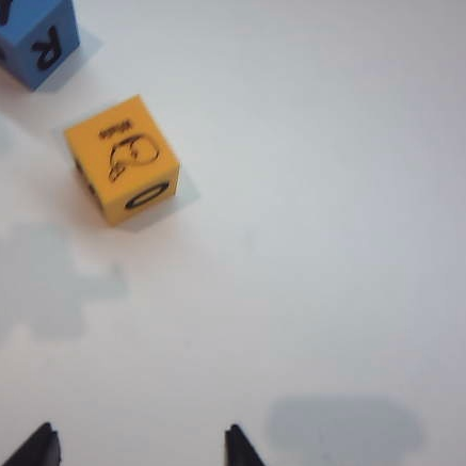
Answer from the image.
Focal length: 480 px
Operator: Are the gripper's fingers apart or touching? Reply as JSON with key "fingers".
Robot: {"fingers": "apart"}
Operator: How far vertically does the blue block near (25, 36) sit from the gripper's forward line, in the gripper's own frame in cm? Round it.
Robot: 4cm up.
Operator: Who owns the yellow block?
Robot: Can't tell from the photo.
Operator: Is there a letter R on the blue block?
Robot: Yes, a black R is visible on one of its sides.
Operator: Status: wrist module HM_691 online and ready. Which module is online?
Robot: Wrist module HM_691.
